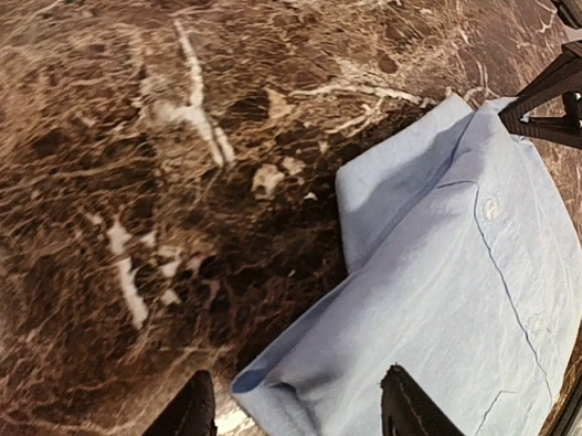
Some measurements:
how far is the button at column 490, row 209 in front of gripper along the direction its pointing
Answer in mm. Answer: 98 millimetres
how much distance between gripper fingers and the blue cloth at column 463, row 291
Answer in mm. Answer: 102 millimetres
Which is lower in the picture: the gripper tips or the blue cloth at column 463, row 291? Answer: The gripper tips
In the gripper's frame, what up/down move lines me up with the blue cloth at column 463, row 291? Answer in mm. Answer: Down: 22 millimetres
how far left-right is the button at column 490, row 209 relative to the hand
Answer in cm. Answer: Right: 10.2 centimetres
